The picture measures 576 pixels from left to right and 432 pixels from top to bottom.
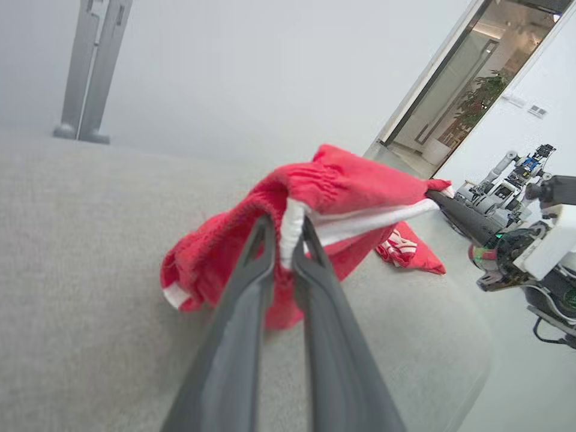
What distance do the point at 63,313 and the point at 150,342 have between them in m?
0.062

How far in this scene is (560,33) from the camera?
9.210 feet

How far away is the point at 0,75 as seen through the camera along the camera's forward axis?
468 millimetres

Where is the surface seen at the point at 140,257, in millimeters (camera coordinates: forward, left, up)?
(256, 133, -37)

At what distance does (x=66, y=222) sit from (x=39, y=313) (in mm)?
90

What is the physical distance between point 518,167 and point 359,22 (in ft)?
7.692

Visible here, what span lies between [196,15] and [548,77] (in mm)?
3857

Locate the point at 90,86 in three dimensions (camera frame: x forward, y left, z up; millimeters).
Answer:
(558, 403, 266)

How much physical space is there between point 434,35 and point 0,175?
122.0 cm

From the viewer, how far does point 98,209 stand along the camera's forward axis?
10.82 inches

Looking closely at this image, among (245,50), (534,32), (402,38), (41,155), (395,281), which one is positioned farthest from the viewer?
(534,32)

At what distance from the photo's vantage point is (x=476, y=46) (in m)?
3.737

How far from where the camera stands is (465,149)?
3.467 meters

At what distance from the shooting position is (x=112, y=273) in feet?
0.757

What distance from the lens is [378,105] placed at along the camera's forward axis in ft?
3.520

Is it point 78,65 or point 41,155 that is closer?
point 41,155

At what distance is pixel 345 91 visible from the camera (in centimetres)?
93.9

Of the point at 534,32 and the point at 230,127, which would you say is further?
the point at 534,32

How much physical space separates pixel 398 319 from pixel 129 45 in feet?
2.251

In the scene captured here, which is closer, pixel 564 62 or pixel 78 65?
pixel 78 65

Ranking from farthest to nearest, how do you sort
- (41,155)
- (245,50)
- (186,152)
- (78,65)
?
(186,152), (245,50), (78,65), (41,155)

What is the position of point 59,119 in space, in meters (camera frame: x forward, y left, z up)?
(0.566, 0.477, 0.201)

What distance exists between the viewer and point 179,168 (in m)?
0.411
